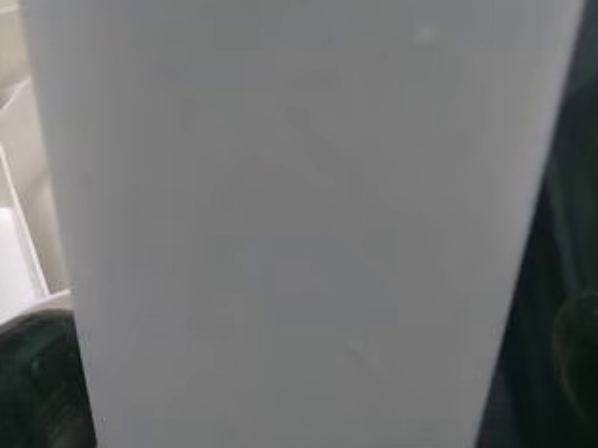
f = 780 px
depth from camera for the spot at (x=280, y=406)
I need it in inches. About 2.3 in.
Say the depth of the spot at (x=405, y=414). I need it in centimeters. About 6.0 cm.
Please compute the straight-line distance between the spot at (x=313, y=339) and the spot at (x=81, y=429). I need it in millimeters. About 35 mm.
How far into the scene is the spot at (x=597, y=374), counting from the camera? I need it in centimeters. About 8.9 cm.
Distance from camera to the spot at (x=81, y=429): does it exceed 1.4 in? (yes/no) Yes.
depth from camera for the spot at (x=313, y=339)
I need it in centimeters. About 5.6 cm.
